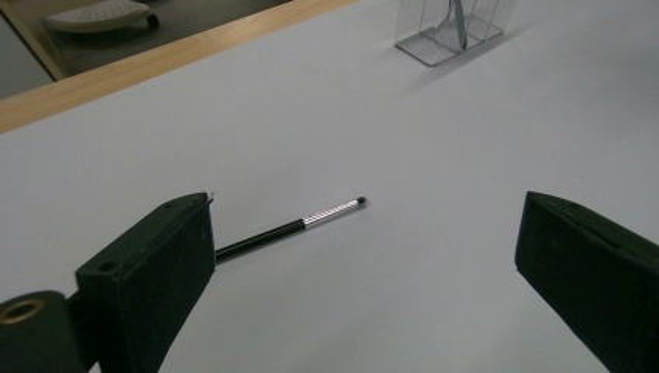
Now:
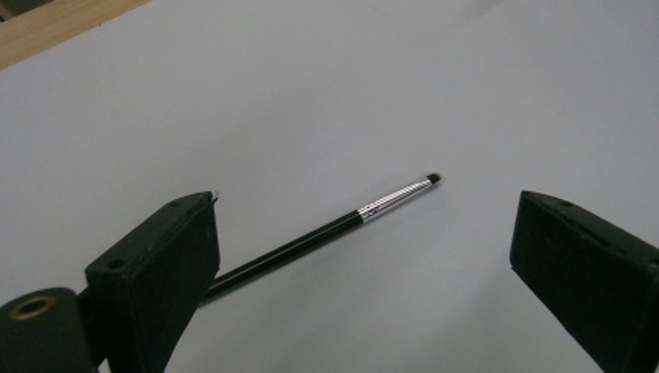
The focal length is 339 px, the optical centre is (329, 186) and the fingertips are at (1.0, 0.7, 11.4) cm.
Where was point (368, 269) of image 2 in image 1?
[304, 261]
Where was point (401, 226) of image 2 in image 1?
[333, 232]
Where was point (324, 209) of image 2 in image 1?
[278, 217]
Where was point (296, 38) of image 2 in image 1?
[278, 100]
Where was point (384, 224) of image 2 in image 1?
[321, 231]
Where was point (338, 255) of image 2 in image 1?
[284, 251]
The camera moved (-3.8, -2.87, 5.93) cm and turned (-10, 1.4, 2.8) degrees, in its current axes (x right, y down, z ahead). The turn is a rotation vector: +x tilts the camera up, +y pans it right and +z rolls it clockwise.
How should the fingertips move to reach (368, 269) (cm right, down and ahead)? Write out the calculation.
Same point in image 1: (304, 261)
Lens distortion: small
Without the rotation = (304, 261) rotated by (10, -1.4, -2.8) degrees = (299, 202)
Disparity in x = 299 - 368 = -69 px
Pixels from centre = 299 - 329 = -30 px
Depth = (focal length · move right - pixels from centre · move ahead) / disparity = (339 · (-3.8) - (-30) · 5.93) / (-69) = (-1288.2 - (-177.9)) / (-69) = -1110.3 / (-69) = 16.1 cm
Right of the camera = (x - centre x) · depth / focal length = (368 - 329) · 16.1 / 339 = 1.9 cm
Down from the camera = (y - centre y) · depth / focal length = (269 - 186) · 16.1 / 339 = 3.9 cm
From the fingertips = (right, down, depth) - fingertips = (1.9, 3.9, 16.1) - (1.0, 0.7, 11.4) = (0.9, 3.2, 4.7) cm
Would closing now pinch that exact spot? no
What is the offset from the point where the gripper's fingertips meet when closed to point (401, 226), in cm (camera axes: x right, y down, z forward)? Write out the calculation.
Same point in image 1: (333, 232)
Lens distortion: small
Without the rotation = (333, 232) rotated by (10, -1.4, -2.8) degrees = (325, 173)
Disparity in x = 325 - 401 = -76 px
Pixels from centre = 325 - 329 = -4 px
Depth = (focal length · move right - pixels from centre · move ahead) / disparity = (339 · (-3.8) - (-4) · 5.93) / (-76) = (-1288.2 - (-23.72)) / (-76) = -1264.48 / (-76) = 16.6 cm
Right of the camera = (x - centre x) · depth / focal length = (401 - 329) · 16.6 / 339 = 3.5 cm
Down from the camera = (y - centre y) · depth / focal length = (226 - 186) · 16.6 / 339 = 2.0 cm
From the fingertips = (right, down, depth) - fingertips = (3.5, 2.0, 16.6) - (1.0, 0.7, 11.4) = (2.5, 1.3, 5.2) cm
Would closing now pinch that exact spot? no
